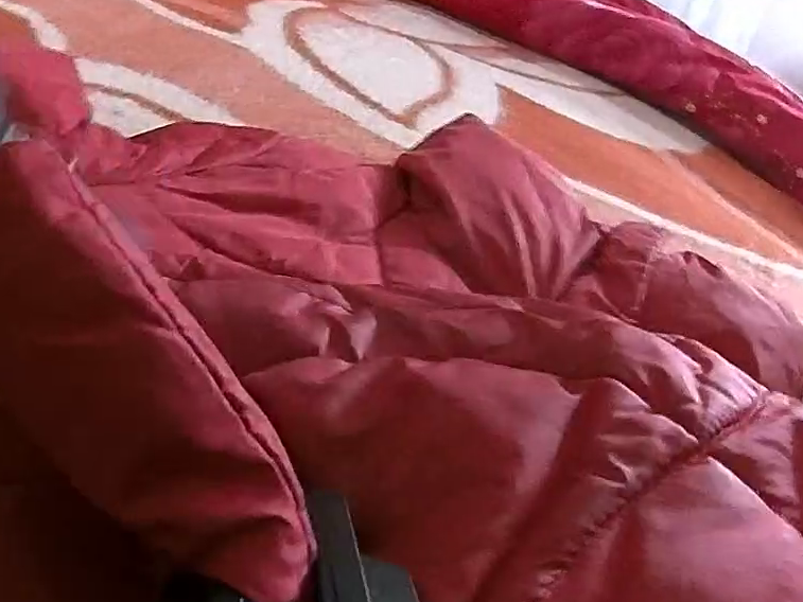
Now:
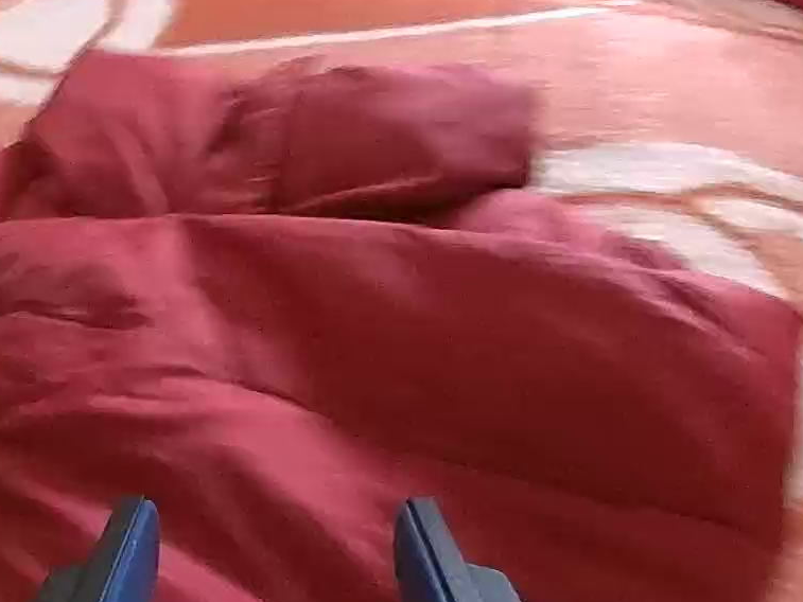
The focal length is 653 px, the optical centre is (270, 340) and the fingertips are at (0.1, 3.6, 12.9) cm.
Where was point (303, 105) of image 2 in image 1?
[666, 272]
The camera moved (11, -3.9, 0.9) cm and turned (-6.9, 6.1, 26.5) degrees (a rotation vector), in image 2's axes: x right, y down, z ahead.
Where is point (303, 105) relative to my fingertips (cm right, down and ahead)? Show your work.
In image 1: (666, 272)
Lens distortion: too large to triangulate
Depth ≈ 27.6 cm
Right of the camera ≈ 1.5 cm
Down from the camera ≈ -10.4 cm
From the fingertips = (right, down, depth) - fingertips = (1.5, -10.4, 27.6) - (0.1, 3.6, 12.9) = (1.4, -14.0, 14.7) cm
Between the fingers? no
